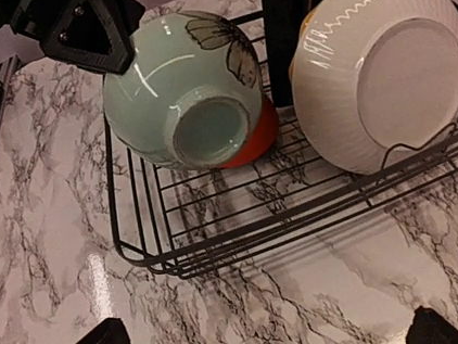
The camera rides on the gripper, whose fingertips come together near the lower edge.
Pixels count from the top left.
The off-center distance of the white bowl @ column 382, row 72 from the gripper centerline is 9.8 cm to the right.
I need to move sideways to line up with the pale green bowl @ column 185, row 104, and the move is 4.6 cm to the left.
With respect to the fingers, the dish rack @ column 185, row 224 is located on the left.
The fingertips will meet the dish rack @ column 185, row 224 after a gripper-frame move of 8.3 cm to the left, 15.3 cm down and 24.8 cm forward.
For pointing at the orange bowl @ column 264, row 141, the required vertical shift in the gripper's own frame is down.
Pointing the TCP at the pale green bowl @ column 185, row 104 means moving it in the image up.
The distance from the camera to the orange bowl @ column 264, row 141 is 39.8 cm.
